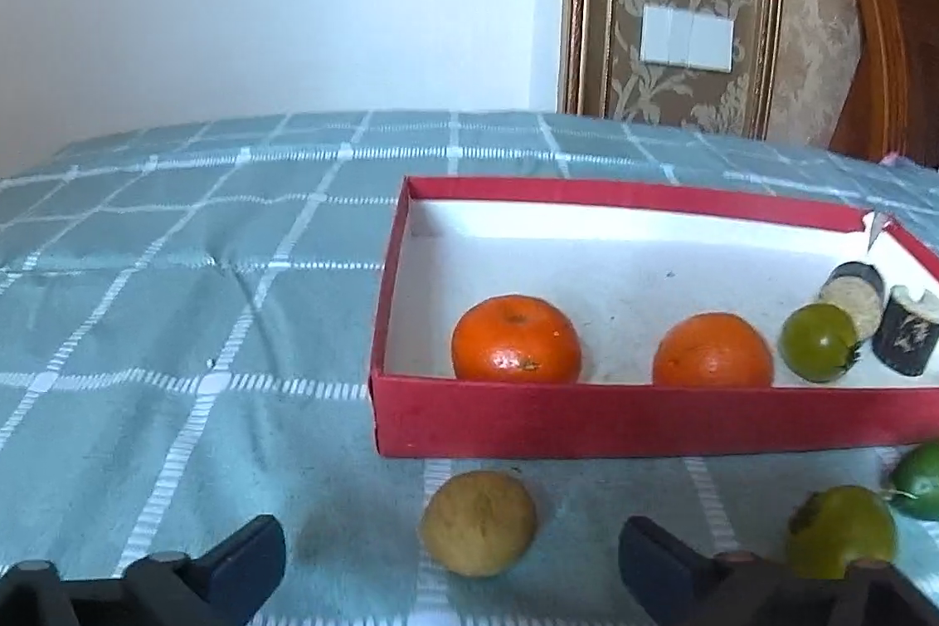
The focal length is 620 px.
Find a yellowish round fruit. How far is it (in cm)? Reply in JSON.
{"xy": [479, 523], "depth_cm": 15.3}
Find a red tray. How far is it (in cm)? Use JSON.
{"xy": [705, 422], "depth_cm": 19.1}
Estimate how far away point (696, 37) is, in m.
0.796
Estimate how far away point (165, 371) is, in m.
0.236
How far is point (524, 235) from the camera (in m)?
0.342
